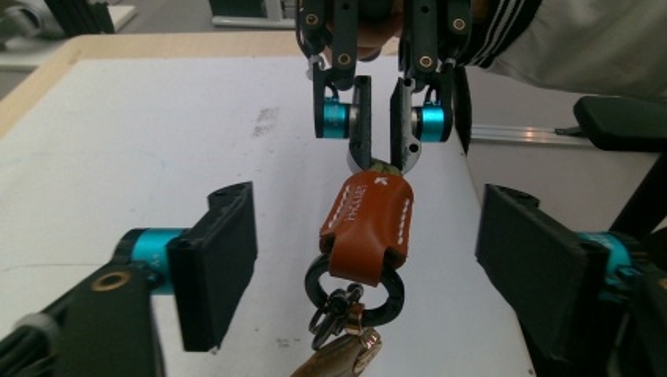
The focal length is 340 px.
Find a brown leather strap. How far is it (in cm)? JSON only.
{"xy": [364, 231], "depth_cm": 9.1}
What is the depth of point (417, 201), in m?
0.31
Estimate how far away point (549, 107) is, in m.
1.44
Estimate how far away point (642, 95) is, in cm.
27.2
